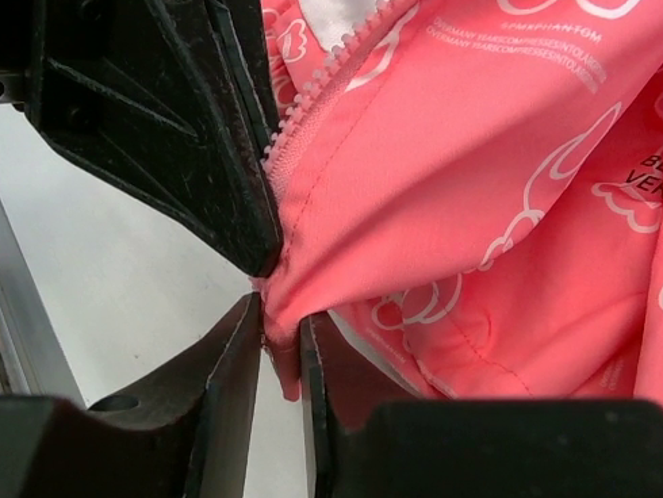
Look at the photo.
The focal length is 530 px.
(1) If I'm looking through this camera, how far away is the jacket at (505, 161)?
Solution: about 137 mm
